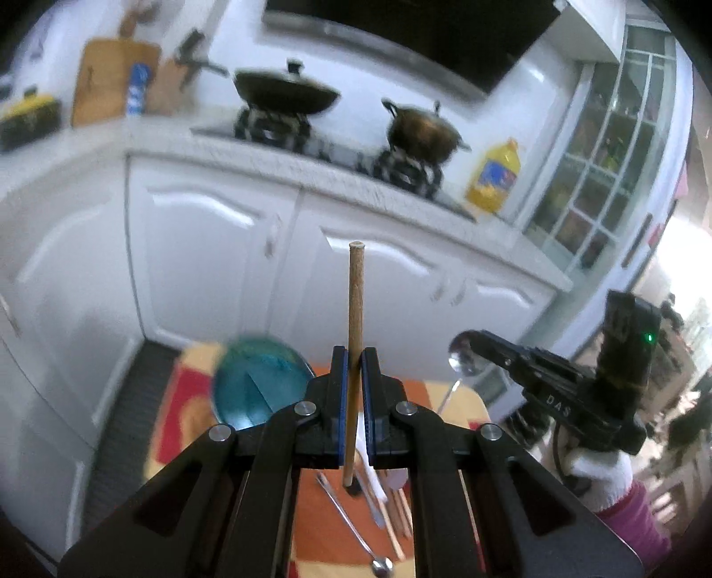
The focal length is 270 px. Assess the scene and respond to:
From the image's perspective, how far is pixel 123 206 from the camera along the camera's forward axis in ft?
1.582

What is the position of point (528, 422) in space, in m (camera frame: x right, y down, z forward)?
(0.707, 0.526, 0.838)

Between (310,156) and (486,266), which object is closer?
(310,156)

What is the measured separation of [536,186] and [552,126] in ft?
1.112

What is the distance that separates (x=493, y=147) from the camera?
93.8 cm

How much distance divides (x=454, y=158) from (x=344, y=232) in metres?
0.761

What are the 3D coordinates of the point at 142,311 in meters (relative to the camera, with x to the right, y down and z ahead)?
(-0.689, 0.065, 0.708)

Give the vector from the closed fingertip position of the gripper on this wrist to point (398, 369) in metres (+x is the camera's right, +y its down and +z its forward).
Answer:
(0.161, 0.241, 0.799)

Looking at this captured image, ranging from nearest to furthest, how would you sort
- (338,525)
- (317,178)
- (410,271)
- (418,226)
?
1. (338,525)
2. (317,178)
3. (418,226)
4. (410,271)

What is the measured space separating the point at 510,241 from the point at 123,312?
1185 mm

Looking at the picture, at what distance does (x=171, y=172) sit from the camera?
1.550 ft

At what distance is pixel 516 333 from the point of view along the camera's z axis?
88.2 centimetres

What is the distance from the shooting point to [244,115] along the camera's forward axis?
66.2 cm

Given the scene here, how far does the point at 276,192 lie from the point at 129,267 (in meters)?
0.507

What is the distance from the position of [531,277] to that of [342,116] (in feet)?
2.924

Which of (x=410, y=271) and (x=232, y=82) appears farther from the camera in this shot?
(x=232, y=82)

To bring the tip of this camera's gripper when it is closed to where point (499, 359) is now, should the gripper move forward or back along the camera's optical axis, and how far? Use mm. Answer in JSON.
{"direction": "forward", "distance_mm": 60}

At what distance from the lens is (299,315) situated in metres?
0.752

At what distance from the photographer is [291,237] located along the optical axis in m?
0.605

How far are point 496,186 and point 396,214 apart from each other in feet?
2.228

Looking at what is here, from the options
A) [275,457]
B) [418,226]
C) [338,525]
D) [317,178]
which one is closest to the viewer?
[275,457]

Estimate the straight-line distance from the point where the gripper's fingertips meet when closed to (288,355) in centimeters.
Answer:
18.3

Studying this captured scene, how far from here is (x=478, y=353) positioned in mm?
205

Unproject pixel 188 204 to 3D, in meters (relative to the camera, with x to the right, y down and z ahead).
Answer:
(-0.375, -0.199, 0.526)

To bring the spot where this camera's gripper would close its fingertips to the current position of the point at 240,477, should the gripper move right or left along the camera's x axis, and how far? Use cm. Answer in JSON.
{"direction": "left", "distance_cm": 3.4}

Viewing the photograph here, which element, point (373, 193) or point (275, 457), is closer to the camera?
point (275, 457)

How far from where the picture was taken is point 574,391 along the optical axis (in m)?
0.136
